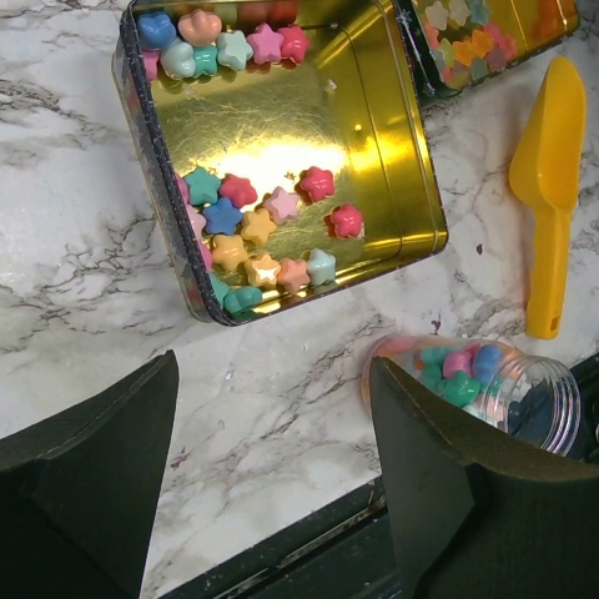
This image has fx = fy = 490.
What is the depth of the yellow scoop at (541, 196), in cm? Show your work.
Actual size: about 22.6 cm
Endpoints: (529, 333), (555, 57)
Size in pixels = sqrt((555 - 529)^2 + (333 - 57)^2) = 277 px
Distance = focal length * actual size / size in pixels = 490 * 22.6 / 277 = 40.0 cm
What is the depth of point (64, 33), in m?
0.269
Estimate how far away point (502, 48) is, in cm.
40.7
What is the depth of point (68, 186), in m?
0.271
